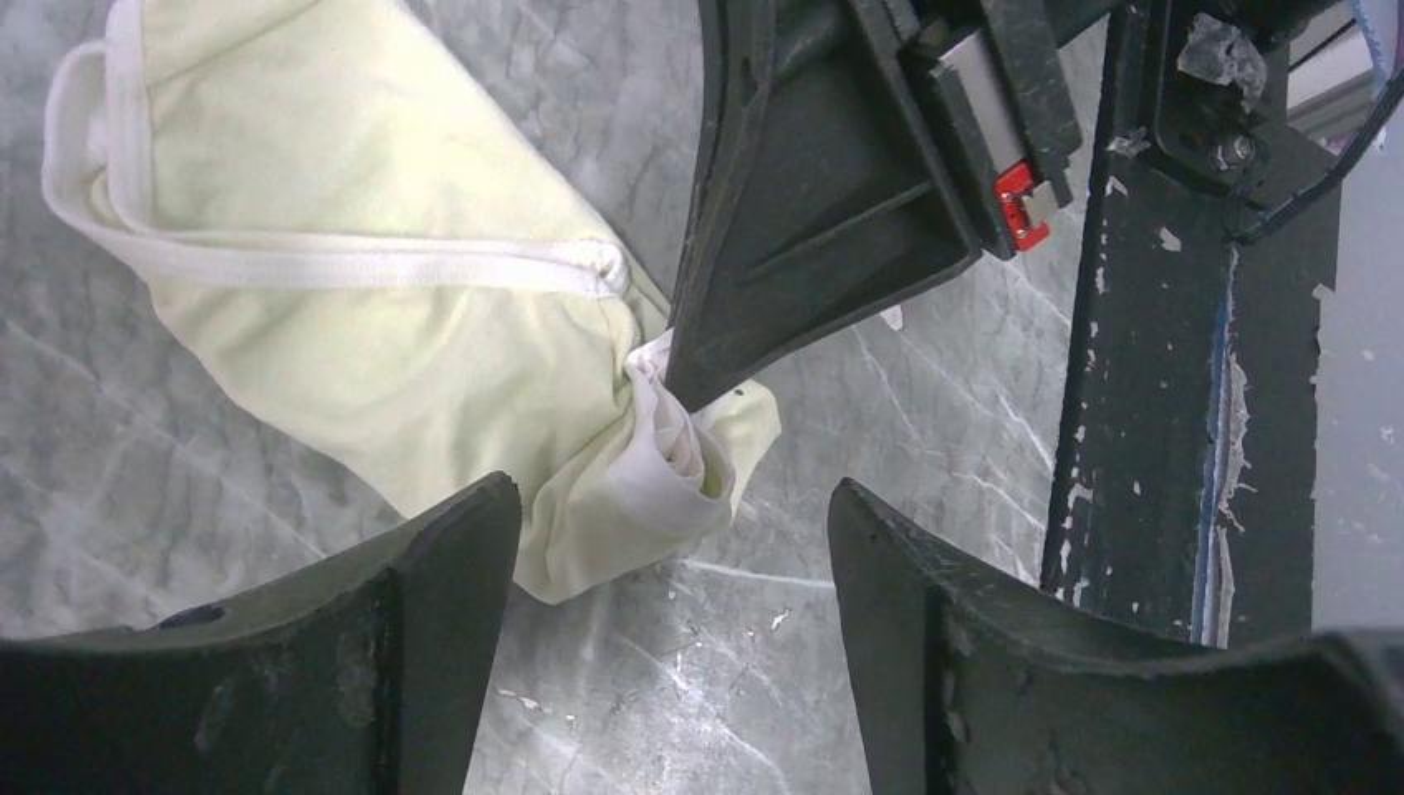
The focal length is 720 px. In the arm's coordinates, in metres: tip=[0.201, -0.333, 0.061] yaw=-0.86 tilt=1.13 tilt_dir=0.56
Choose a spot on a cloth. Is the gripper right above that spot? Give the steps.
Cloth: pixel (401, 290)
Going straight down, the gripper lands at: (661, 488)
Error right in the image ≈ -0.059 m
Error up in the image ≈ 0.047 m
Image right, in the arm's axes = (cos(yaw), sin(yaw)) = (cos(-0.86), sin(-0.86)) = (0.652, -0.758)
Image up, in the arm's axes = (-sin(yaw), cos(yaw)) = (0.758, 0.652)
Move = error right × image right + error up × image up = -0.059 × (0.652, -0.758) + 0.047 × (0.758, 0.652) = (-0.003, 0.075) m
Goal = tip + move = (0.201, -0.333) + (-0.003, 0.075) = (0.198, -0.258) m
Length of the move = √((-0.003)² + 0.075²) = 0.075 m
Lined up (within 0.02 m)? 0.075 ≥ 0.02, so no
